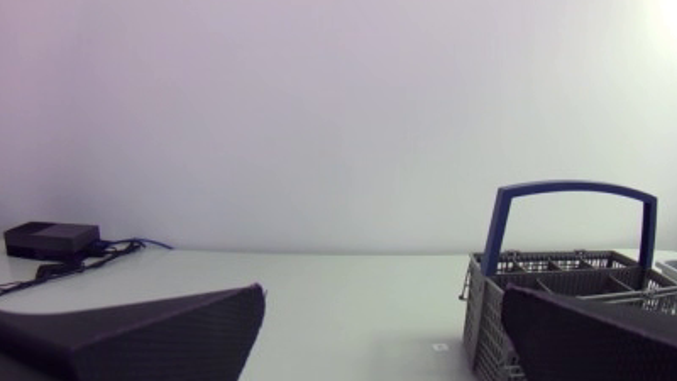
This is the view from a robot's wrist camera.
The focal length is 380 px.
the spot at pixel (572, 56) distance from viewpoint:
75.1cm
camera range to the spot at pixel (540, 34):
74.4cm
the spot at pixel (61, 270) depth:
59.2cm
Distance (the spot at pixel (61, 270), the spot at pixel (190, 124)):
40.7cm
